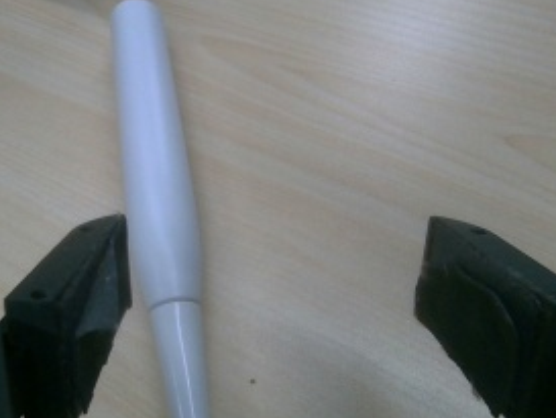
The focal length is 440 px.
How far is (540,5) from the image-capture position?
237 mm

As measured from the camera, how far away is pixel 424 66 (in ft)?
0.702

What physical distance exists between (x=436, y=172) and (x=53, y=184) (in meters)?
0.155

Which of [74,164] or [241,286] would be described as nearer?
[241,286]

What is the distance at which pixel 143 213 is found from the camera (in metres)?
0.150

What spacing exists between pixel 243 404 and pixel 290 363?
19mm

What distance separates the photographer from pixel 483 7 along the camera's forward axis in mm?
237

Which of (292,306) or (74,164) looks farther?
(74,164)

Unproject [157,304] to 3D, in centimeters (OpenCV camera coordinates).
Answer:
(-3.8, 3.0, 13.7)

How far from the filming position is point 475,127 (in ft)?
0.635

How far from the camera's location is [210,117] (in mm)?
196

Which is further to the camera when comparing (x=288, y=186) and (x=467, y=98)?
(x=467, y=98)

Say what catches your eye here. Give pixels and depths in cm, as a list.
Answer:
- stick (153, 190): 15.3 cm

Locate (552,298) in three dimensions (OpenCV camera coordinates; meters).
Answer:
(0.040, 0.013, 0.069)

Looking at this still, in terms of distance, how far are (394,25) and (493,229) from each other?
11.9cm

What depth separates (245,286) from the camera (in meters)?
0.154

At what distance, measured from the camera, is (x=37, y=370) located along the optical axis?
6.3 cm

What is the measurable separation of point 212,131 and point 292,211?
0.053 m
